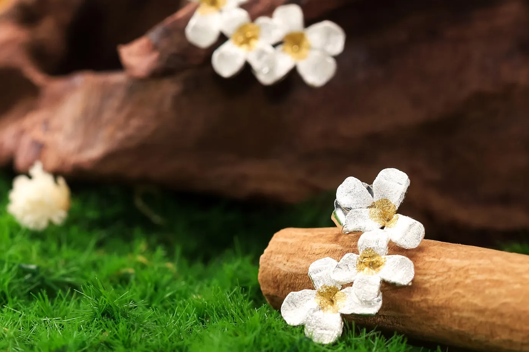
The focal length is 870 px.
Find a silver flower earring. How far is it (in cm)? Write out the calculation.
Pixel: (362, 264)
Edges: (312, 338), (406, 174)
Size in pixels = √((406 - 312)² + (338 - 174)²) = 189 px
Actual size ≈ 1.8 cm
Distance = focal length × actual size / size in pixels = 870 × 1.8 / 189 = 8.3 cm
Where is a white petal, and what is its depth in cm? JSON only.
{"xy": [360, 304], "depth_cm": 8.3}
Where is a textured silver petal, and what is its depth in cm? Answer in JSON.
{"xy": [391, 186], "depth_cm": 8.6}
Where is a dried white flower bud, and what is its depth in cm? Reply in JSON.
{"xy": [39, 199], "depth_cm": 11.2}
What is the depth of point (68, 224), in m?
0.117
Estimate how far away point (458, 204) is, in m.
0.111
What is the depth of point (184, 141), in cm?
11.4
